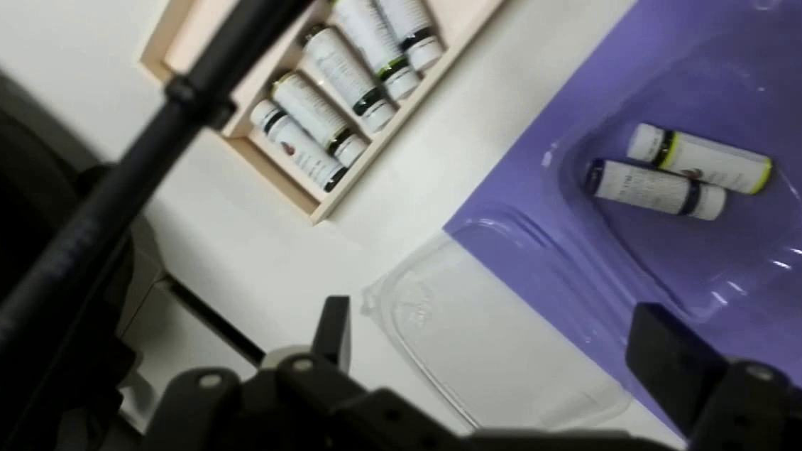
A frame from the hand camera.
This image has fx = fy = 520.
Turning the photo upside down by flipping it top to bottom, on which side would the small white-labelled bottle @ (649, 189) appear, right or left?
right
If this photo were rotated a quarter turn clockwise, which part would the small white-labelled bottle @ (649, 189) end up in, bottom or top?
bottom
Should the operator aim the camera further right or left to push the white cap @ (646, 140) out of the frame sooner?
left
